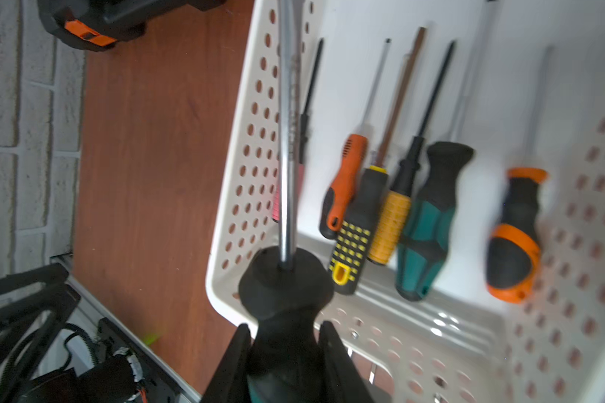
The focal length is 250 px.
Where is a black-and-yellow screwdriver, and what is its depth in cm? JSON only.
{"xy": [354, 239], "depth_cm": 18.3}
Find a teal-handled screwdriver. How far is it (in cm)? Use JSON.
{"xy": [423, 242], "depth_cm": 16.9}
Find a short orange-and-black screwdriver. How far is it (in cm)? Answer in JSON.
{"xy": [515, 246], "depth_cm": 15.2}
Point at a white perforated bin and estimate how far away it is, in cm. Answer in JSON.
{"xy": [482, 359], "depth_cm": 18.0}
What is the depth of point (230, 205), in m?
0.193
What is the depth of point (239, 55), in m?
0.280
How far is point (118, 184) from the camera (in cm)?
40.4
